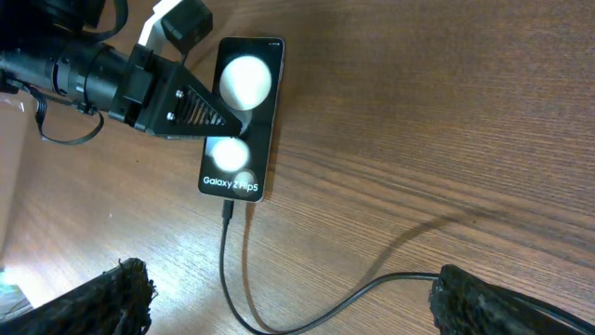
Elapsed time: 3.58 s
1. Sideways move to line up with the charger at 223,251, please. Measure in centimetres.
left by 7.8
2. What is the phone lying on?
It is lying on a brown wood-grain surface.
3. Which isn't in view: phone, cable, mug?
Mug
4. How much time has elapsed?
The elapsed time is 3.58 s.
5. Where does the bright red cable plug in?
The cable is black, not red.
